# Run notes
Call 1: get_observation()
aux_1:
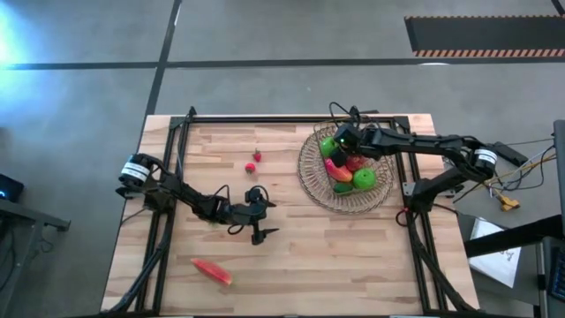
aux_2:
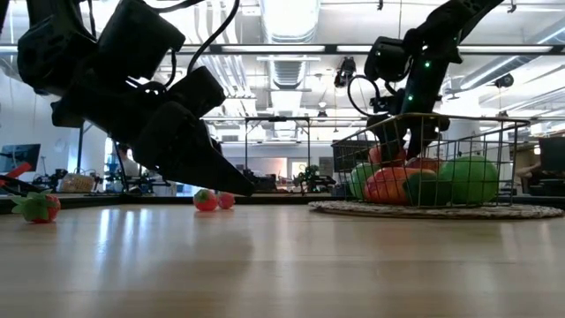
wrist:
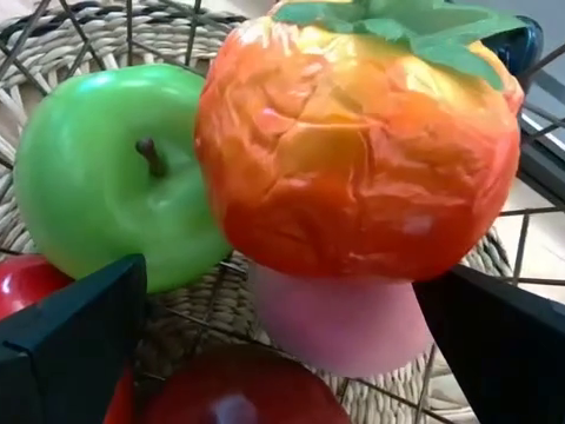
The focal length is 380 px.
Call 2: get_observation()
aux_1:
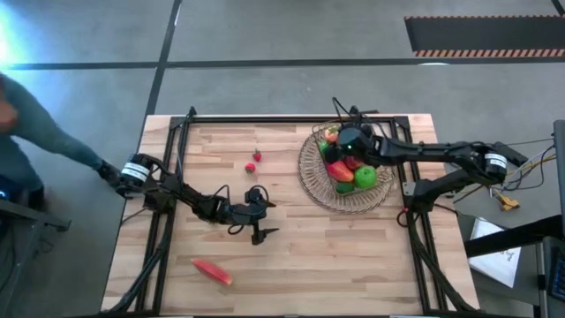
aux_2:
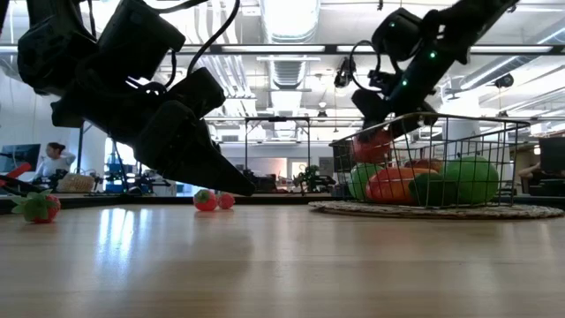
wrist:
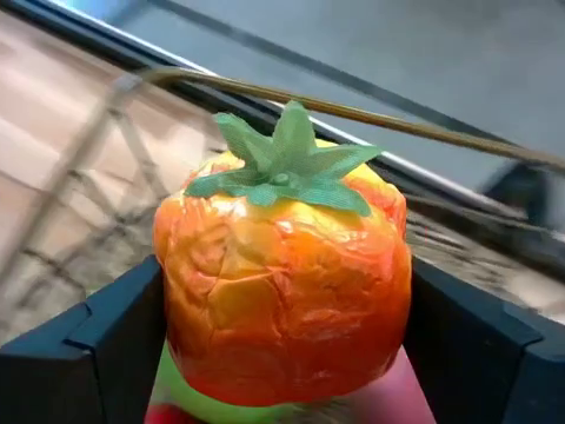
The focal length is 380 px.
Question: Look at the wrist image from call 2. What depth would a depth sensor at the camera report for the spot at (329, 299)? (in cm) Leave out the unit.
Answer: 8.0

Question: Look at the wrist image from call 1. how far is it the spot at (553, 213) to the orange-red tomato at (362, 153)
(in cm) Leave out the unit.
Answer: 23.9

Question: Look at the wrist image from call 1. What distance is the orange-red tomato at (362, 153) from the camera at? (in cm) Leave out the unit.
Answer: 7.0

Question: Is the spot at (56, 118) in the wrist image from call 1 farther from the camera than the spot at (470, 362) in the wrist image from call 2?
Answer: Yes

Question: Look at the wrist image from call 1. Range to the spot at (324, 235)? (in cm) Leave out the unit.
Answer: 7.5

